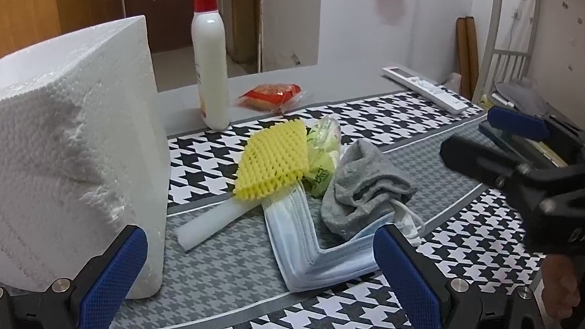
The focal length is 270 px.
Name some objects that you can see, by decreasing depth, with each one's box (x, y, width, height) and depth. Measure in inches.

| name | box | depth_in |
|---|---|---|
| white power strip | [383, 66, 85, 48] | 15.3 |
| red snack package | [237, 84, 66, 29] | 14.7 |
| green plastic wrapper | [304, 115, 37, 83] | 10.1 |
| gray sock | [321, 139, 96, 101] | 8.2 |
| white plastic tube | [176, 197, 86, 55] | 8.1 |
| blue face mask | [263, 183, 162, 109] | 6.2 |

